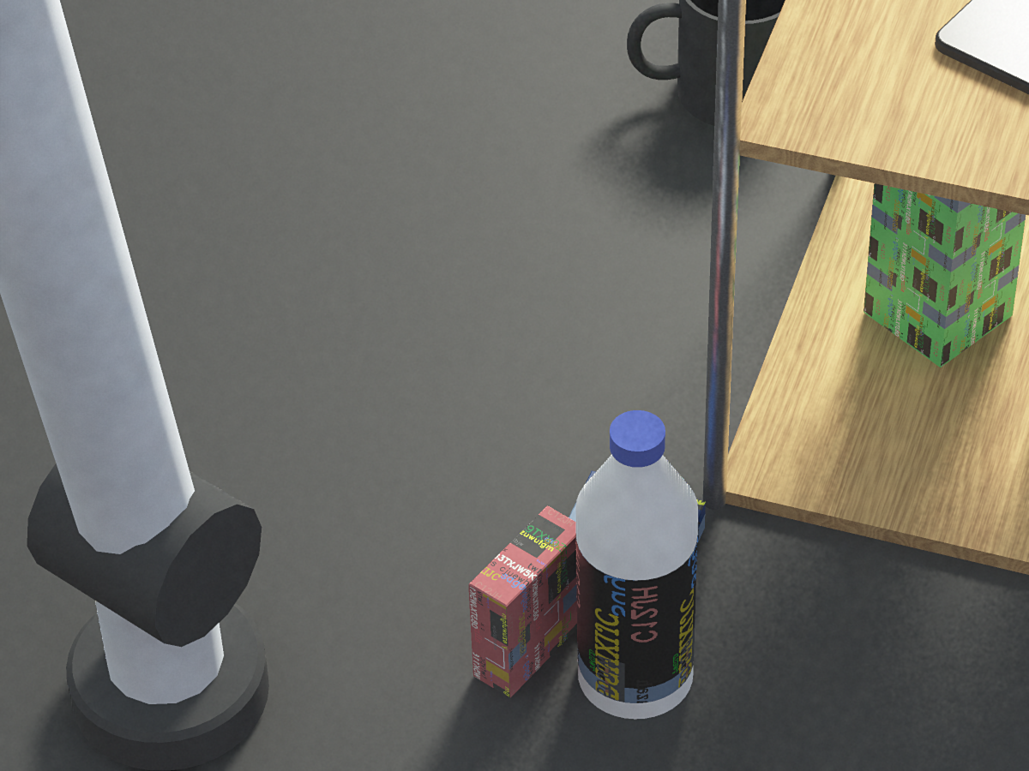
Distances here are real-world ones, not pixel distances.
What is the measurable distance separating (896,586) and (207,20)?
69.9cm

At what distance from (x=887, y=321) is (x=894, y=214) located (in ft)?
0.309

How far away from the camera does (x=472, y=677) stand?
1854mm

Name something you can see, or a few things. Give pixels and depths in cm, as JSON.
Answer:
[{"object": "bottle", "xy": [636, 575], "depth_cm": 173.4}]

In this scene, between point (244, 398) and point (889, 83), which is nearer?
point (889, 83)

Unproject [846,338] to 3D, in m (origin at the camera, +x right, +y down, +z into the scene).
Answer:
(0.213, -0.030, 2.019)

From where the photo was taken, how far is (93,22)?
226.7cm

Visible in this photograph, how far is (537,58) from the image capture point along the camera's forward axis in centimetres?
222.9

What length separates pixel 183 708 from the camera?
5.904ft

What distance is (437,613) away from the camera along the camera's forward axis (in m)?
1.887

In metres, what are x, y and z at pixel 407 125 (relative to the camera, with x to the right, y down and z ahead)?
(-0.074, -0.181, 2.184)

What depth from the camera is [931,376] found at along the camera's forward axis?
199.5 centimetres

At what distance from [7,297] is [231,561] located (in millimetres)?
253

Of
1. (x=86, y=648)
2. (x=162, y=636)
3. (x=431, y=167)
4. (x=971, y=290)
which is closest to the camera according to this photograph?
(x=162, y=636)

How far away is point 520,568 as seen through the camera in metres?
1.798

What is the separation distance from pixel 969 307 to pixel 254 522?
20.01 inches

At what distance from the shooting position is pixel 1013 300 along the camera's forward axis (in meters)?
2.018

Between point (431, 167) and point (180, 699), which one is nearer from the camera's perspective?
point (180, 699)
